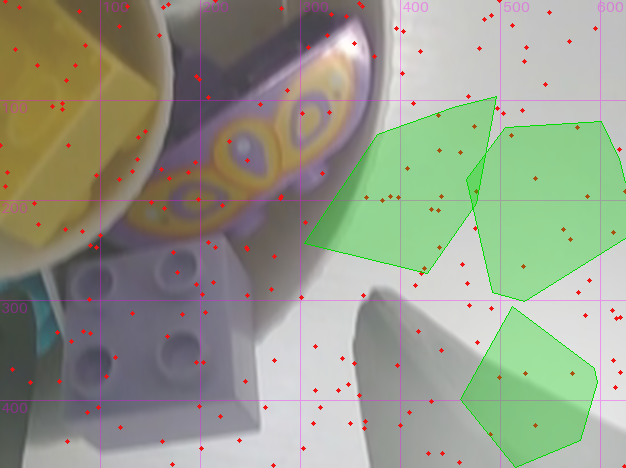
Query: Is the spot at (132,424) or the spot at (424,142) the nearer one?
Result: the spot at (132,424)
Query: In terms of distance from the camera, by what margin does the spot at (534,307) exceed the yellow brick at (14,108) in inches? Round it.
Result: about 6 in
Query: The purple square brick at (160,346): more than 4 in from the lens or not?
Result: yes
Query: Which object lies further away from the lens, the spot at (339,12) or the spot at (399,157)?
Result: the spot at (399,157)
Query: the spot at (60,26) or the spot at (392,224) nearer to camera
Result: the spot at (60,26)
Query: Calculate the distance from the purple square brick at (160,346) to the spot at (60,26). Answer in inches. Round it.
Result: about 2 in
